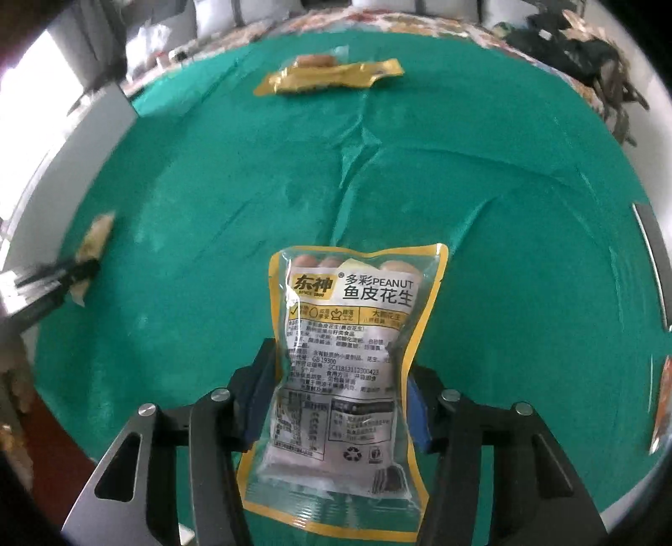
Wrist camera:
[INFO] measured depth of the surface at (x=486, y=360) (meters): 0.12
[INFO] farther object (the surface at (x=190, y=103) | the surface at (x=447, y=385)): surface at (x=190, y=103)
[INFO] d(the surface at (x=137, y=316), the surface at (x=502, y=222)) (meters): 0.28
[INFO] depth at the surface at (x=137, y=316) (meters): 0.16
[INFO] estimated depth of the surface at (x=349, y=190) (meters): 0.17
[INFO] the surface at (x=502, y=222) depth beyond the surface at (x=299, y=301) (meters): 0.04
[INFO] line length the surface at (x=486, y=360) to the surface at (x=349, y=190) (meters): 0.14
